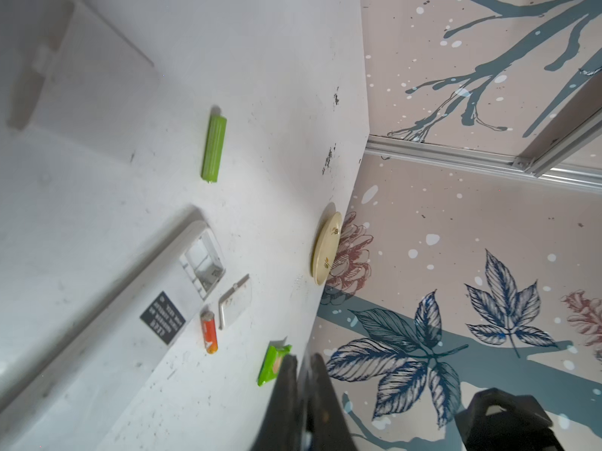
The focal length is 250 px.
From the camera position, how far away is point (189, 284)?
0.563 ft

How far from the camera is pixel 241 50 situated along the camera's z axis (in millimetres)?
186

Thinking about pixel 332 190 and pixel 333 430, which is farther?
pixel 332 190

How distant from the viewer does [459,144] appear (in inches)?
26.27

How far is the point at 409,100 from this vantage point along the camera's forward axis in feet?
1.92

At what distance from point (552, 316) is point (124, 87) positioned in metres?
0.82

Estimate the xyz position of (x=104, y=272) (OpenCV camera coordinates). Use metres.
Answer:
(-0.104, 0.023, 0.135)

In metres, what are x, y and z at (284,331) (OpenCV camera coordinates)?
(-0.029, 0.176, 0.455)

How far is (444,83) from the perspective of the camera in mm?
511

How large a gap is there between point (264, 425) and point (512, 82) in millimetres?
635

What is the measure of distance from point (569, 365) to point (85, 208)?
83.6 centimetres

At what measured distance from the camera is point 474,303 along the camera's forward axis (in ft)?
2.02

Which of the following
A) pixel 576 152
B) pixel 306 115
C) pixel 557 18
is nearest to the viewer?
pixel 306 115

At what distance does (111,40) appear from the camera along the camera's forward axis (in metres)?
0.11

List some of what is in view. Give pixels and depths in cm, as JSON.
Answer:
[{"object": "loose lime battery", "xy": [214, 149], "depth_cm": 17.5}]

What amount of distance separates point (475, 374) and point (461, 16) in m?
0.67

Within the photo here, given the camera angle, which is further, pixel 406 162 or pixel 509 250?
pixel 406 162

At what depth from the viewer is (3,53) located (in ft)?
0.28
